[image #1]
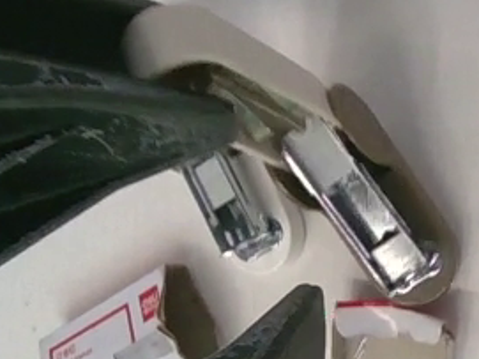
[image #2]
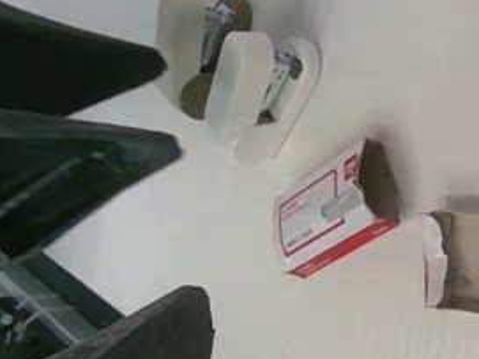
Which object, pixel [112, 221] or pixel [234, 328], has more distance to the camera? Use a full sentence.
Comparing pixel [112, 221] with pixel [234, 328], the object at greater depth is pixel [112, 221].
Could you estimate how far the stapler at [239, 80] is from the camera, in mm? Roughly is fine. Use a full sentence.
By my estimate, the stapler at [239, 80] is 370 mm from the camera.
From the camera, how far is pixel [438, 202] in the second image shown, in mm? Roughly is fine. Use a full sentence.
The depth of pixel [438, 202] in the second image shown is 295 mm.
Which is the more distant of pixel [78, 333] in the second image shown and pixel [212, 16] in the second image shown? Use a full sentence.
Ranking pixel [78, 333] in the second image shown and pixel [212, 16] in the second image shown by depth, the farther comes out as pixel [78, 333] in the second image shown.
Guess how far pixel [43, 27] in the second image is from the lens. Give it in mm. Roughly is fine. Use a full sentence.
Looking through the camera, pixel [43, 27] in the second image is about 367 mm away.
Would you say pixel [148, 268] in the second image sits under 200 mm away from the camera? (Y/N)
N
